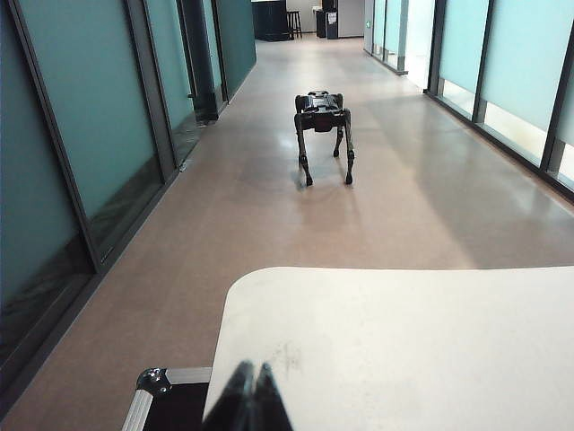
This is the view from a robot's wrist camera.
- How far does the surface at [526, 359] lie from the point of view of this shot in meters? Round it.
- Roughly 0.3 meters
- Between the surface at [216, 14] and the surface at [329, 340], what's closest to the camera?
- The surface at [329, 340]
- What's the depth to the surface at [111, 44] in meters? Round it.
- Roughly 1.9 meters
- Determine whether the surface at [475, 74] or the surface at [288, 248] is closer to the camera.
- The surface at [288, 248]
